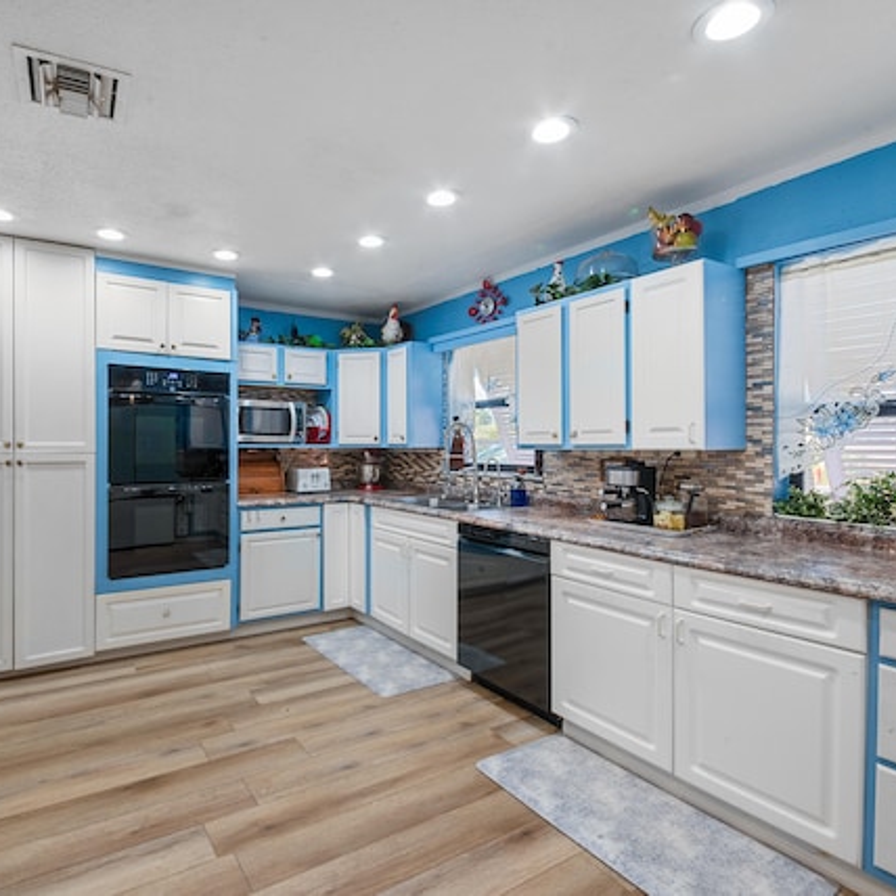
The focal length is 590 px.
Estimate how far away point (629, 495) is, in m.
2.797
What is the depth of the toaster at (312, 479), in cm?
434.0
